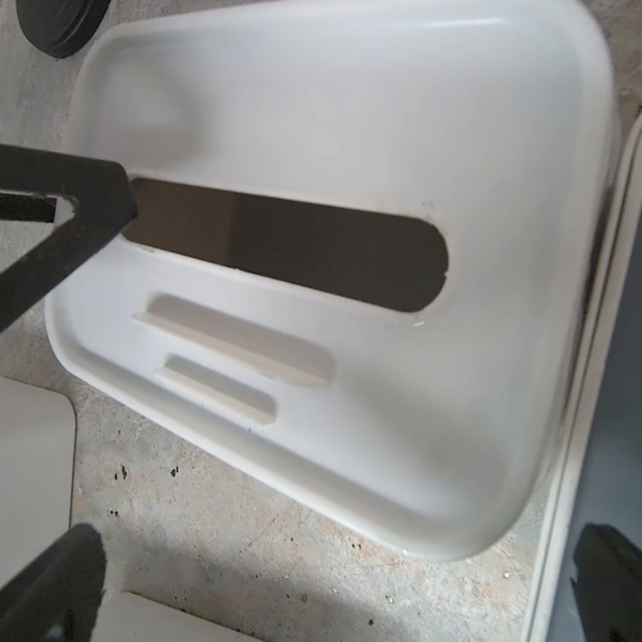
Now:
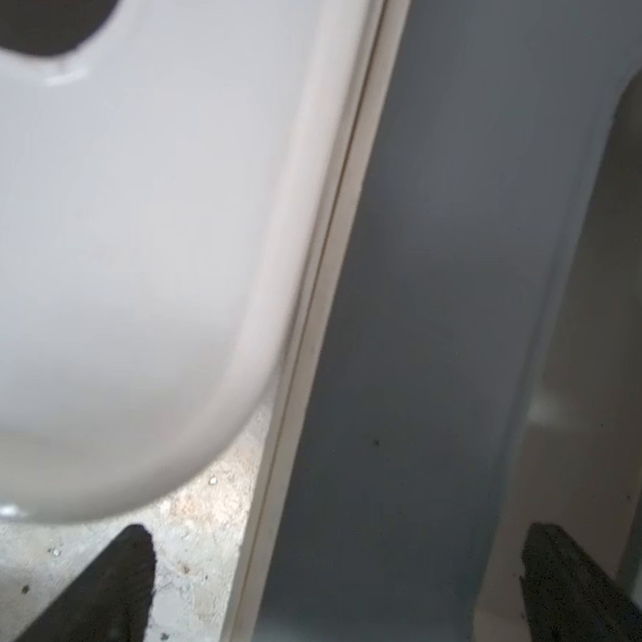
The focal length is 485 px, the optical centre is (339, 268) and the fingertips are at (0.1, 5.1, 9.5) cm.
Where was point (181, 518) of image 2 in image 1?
[481, 600]
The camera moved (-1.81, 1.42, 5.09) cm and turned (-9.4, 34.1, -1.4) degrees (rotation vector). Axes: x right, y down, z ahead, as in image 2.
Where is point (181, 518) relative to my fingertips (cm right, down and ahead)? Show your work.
Match in image 1: (481, 600)
Lens distortion: small, but non-square pixels can throw off triangulation
Depth by eye ≈ 15.2 cm
Right of the camera ≈ -4.9 cm
Down from the camera ≈ 7.3 cm
From the fingertips = (right, down, depth) - fingertips = (-4.9, 7.3, 15.2) - (0.1, 5.1, 9.5) = (-5.0, 2.2, 5.7) cm
Is that point where the fingertips would close? no
